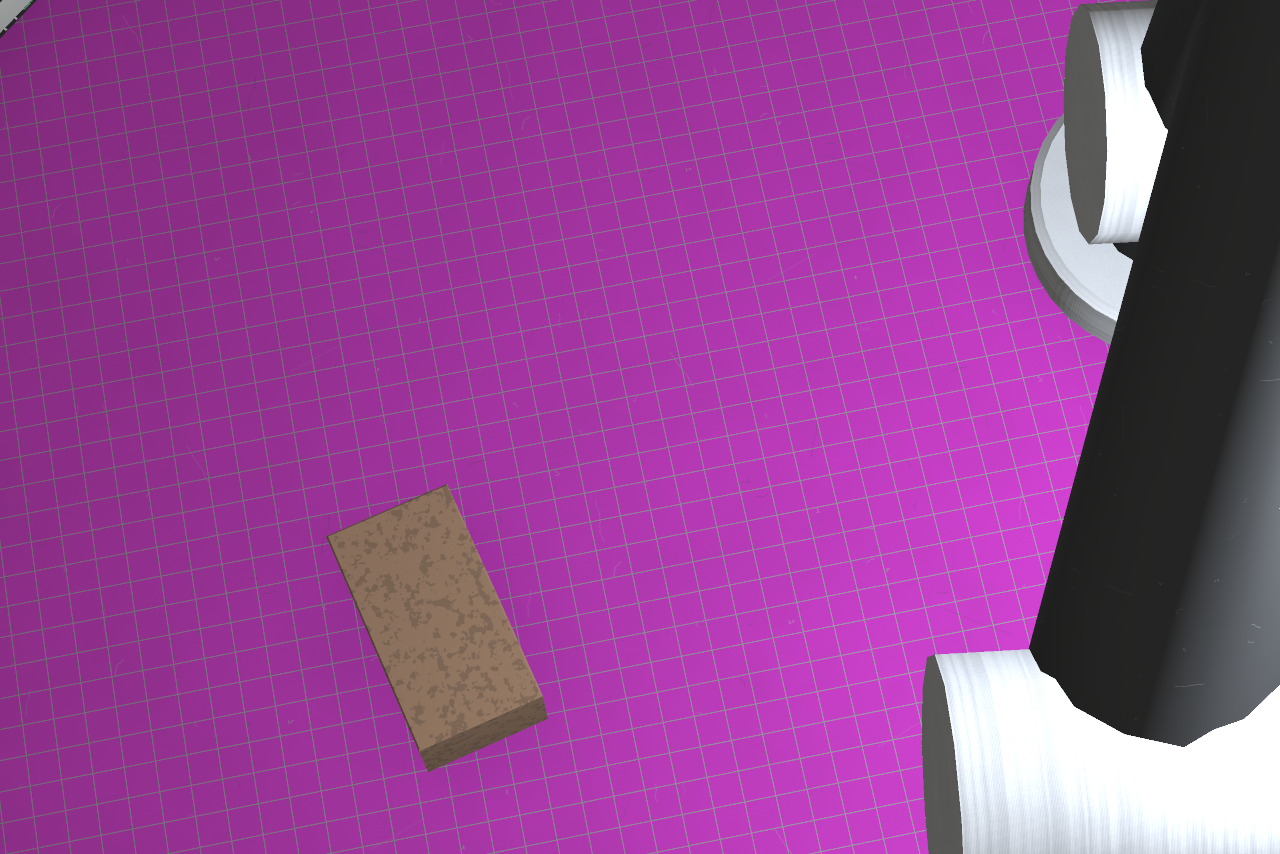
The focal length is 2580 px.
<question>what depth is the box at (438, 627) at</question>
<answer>43 inches</answer>
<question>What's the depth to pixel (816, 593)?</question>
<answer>45 inches</answer>
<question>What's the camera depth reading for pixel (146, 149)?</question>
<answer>48 inches</answer>
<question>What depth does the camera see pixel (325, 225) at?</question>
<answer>47 inches</answer>
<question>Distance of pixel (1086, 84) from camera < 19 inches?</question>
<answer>no</answer>
